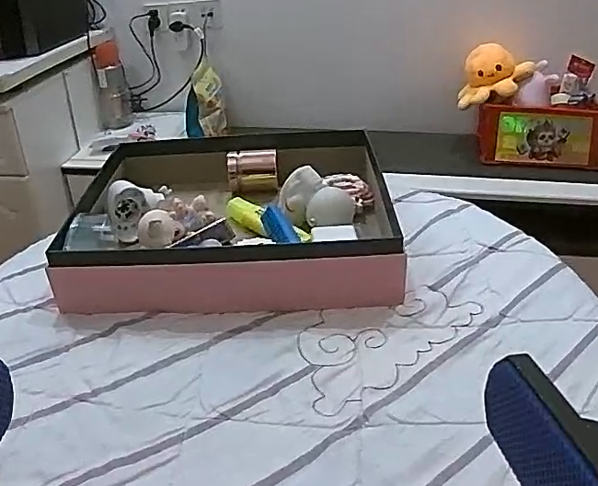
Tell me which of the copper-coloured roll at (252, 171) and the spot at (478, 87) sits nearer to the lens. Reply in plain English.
The copper-coloured roll at (252, 171) is closer.
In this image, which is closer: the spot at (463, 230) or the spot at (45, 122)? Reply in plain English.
I'd say the spot at (463, 230).
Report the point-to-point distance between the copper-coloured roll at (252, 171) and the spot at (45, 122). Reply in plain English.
They're about 99.5 centimetres apart.
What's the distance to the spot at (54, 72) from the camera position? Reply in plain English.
Roughly 135.2 centimetres from the viewpoint.
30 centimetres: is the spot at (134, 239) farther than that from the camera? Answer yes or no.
Yes
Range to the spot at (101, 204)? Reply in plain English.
Roughly 54.1 centimetres.
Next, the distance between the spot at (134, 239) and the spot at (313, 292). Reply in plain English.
Roughly 19.5 centimetres.
